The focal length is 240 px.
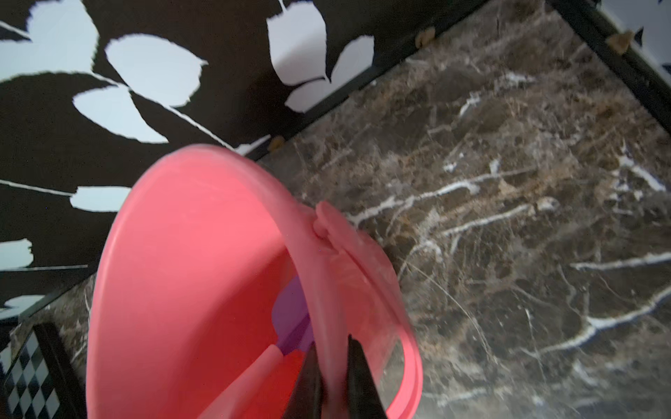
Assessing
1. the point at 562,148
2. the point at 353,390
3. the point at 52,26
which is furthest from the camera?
the point at 562,148

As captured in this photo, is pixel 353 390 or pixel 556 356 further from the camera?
pixel 556 356

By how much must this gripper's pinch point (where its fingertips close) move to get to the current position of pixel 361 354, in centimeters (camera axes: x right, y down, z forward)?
(1.0, -0.6, -1.4)

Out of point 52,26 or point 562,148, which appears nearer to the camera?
point 52,26

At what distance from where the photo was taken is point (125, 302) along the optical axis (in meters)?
0.177

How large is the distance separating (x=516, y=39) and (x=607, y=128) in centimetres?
12.2

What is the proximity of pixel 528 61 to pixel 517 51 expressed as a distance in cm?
1.6

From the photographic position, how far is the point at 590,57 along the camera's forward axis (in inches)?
9.10

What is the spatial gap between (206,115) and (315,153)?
0.150m

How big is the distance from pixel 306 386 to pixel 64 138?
368 mm

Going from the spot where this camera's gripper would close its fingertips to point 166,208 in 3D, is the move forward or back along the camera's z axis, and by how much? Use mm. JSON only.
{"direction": "forward", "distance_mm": 66}

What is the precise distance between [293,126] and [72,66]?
23.4 cm

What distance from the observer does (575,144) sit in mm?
226

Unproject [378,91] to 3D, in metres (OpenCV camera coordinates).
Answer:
(0.060, -0.150, 0.306)

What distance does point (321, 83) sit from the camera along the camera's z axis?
33.9cm

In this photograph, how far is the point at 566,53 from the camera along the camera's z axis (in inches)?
9.40

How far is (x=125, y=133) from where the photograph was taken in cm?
28.4

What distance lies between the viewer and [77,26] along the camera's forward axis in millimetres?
191

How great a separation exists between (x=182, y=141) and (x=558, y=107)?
445 mm

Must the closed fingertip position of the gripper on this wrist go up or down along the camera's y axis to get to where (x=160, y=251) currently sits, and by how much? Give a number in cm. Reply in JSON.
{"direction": "up", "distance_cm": 2.5}

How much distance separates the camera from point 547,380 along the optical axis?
210 millimetres

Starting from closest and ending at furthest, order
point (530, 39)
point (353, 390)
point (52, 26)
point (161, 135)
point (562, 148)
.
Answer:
1. point (353, 390)
2. point (52, 26)
3. point (562, 148)
4. point (530, 39)
5. point (161, 135)

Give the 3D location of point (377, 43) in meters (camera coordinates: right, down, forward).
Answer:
(0.061, -0.215, 0.313)

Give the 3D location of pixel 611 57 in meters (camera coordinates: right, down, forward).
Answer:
(0.271, -0.143, 0.228)

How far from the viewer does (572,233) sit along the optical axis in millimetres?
218

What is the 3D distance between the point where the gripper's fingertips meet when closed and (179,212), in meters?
0.142

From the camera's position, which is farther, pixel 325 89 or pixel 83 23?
pixel 325 89
